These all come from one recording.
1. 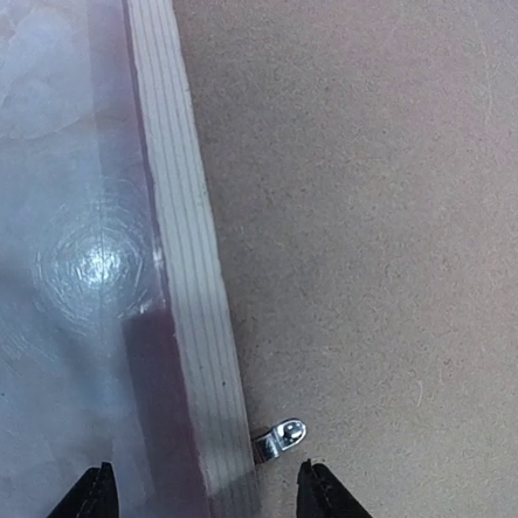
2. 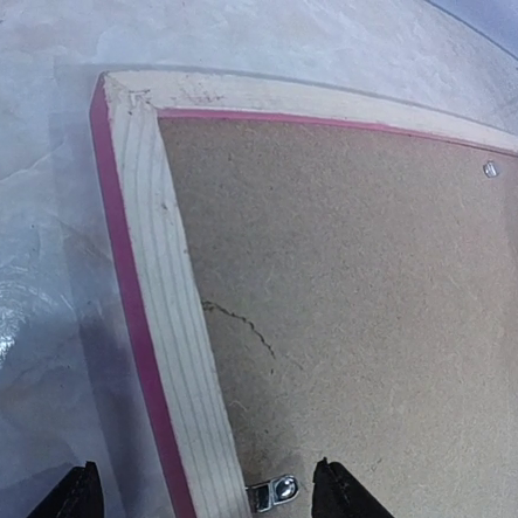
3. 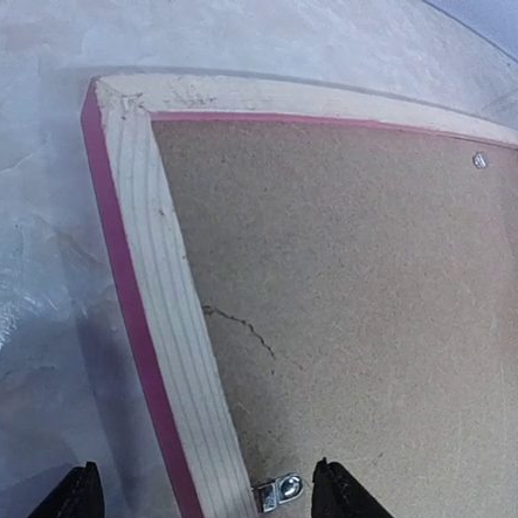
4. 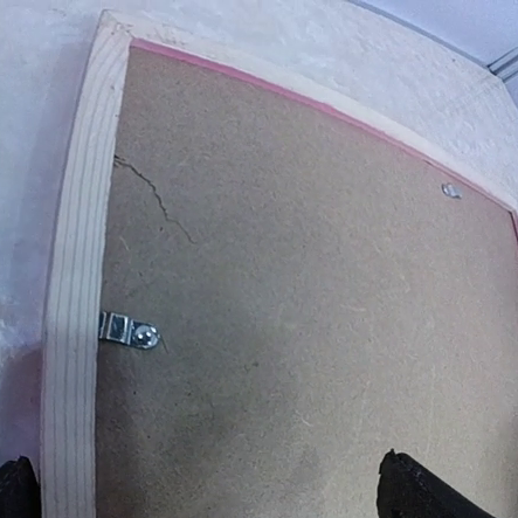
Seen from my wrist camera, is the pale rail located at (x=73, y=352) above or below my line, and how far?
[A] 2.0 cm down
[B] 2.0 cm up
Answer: B
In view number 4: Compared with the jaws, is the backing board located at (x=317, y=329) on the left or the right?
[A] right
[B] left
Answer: A
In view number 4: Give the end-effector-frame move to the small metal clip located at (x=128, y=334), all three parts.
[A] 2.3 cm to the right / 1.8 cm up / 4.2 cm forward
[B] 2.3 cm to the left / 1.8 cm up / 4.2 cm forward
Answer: B
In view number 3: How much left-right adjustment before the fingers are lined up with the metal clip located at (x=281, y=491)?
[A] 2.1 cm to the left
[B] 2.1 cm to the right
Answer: B
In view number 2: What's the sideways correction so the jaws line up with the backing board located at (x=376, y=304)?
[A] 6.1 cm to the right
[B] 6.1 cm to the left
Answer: A
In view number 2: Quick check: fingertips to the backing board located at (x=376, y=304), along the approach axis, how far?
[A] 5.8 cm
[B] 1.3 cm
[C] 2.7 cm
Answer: A
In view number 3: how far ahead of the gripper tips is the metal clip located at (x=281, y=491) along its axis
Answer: 0.5 cm.
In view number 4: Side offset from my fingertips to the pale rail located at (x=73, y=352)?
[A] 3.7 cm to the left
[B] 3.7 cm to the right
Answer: A
